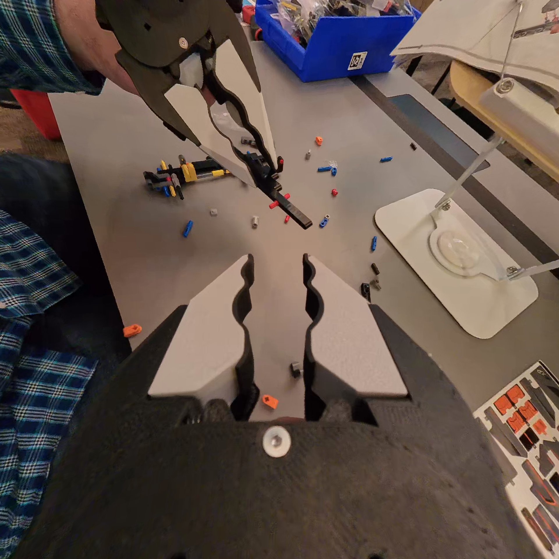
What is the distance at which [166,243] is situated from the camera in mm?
288

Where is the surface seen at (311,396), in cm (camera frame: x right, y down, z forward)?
(3.2, 11.8, 23.5)

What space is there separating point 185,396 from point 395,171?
48.1cm

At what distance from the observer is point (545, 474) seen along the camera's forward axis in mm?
241

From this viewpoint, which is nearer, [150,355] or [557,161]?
[150,355]

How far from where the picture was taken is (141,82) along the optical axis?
0.566 feet

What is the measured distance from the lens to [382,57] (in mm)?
538

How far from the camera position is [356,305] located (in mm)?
93

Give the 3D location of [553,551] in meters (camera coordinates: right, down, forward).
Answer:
(0.250, 0.248, 0.213)

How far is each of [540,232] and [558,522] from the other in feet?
1.34

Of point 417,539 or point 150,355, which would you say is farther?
point 150,355

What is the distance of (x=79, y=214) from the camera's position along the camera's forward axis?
0.34m

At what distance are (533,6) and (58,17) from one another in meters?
0.40

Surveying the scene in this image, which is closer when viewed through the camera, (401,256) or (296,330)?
(296,330)

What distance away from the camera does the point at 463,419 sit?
57 mm

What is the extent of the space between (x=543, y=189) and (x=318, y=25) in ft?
1.75

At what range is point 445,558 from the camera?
0.04m
